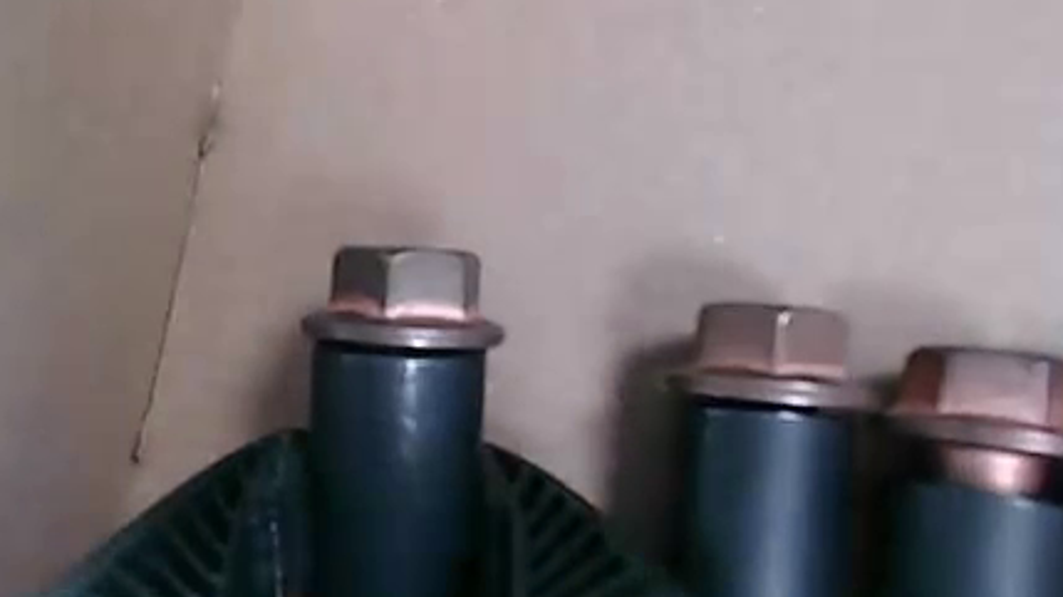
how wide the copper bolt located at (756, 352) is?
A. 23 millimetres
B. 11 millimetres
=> B.
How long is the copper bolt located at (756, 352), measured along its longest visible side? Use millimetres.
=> 16 millimetres.
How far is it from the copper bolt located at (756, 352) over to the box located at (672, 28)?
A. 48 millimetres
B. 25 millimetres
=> A.
